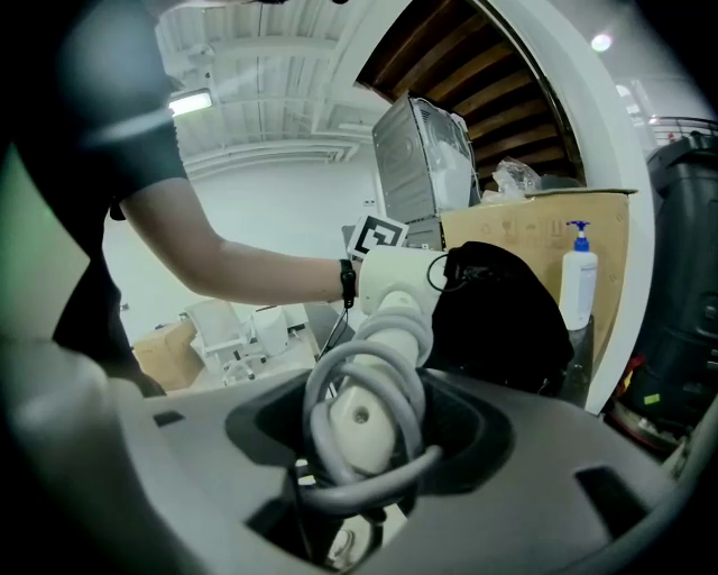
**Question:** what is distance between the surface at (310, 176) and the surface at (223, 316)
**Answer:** 224 cm.

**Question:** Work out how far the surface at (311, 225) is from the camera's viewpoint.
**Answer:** 239 cm.

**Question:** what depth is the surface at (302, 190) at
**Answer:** 227 cm.

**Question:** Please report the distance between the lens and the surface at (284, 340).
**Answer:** 194 cm.

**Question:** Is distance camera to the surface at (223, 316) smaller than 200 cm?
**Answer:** Yes.

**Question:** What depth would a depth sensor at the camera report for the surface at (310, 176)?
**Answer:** 229 cm.

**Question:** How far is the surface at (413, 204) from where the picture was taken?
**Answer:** 99 cm.

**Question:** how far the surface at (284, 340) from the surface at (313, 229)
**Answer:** 161 cm.

